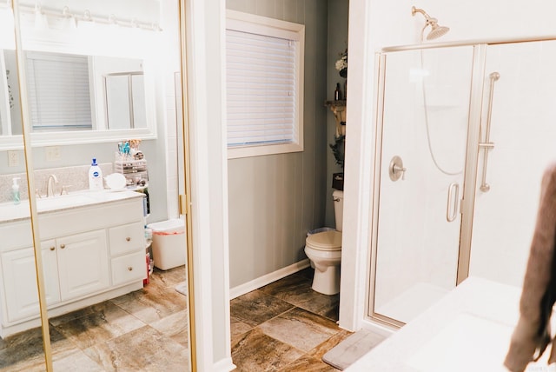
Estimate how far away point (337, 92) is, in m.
3.74
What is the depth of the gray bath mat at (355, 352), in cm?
274.4
